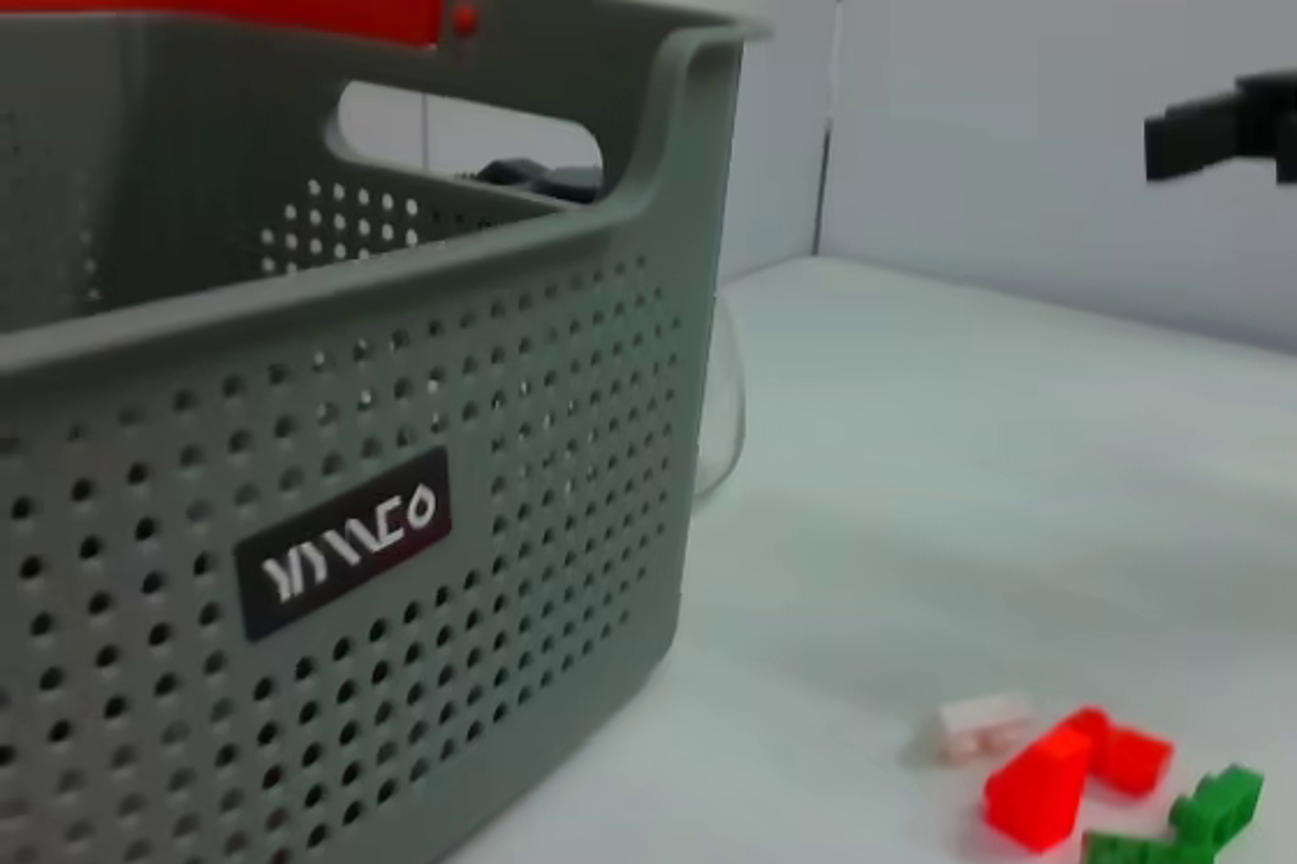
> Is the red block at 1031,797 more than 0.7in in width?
yes
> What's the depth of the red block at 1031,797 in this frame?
0.38m
